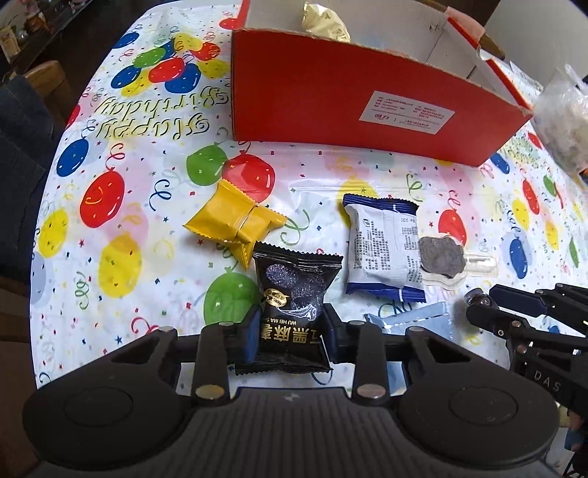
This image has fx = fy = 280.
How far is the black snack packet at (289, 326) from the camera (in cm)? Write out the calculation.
Real size ~ 6.6 cm
Edge pixels: (284, 370), (298, 252)
Size in pixels = sqrt((298 - 284)**2 + (370 - 252)**2) = 119 px
Depth = focal length * real size / size in pixels = 280 * 6.6 / 119 = 15.5 cm
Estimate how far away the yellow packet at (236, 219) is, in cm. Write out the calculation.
Real size ~ 3.7 cm
Edge pixels: (221, 243), (251, 198)
Size in pixels = sqrt((251 - 221)**2 + (243 - 198)**2) = 54 px
Depth = focal length * real size / size in pixels = 280 * 3.7 / 54 = 19.2 cm
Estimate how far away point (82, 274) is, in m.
0.166
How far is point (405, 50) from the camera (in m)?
0.308
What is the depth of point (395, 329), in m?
0.167
